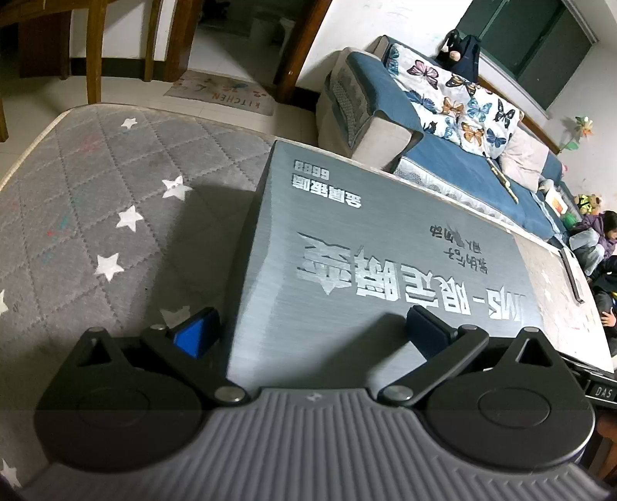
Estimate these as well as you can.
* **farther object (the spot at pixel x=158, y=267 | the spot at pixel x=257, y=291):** the spot at pixel x=158, y=267
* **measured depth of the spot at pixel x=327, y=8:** 127 centimetres
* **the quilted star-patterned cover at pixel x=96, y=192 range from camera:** 20 centimetres
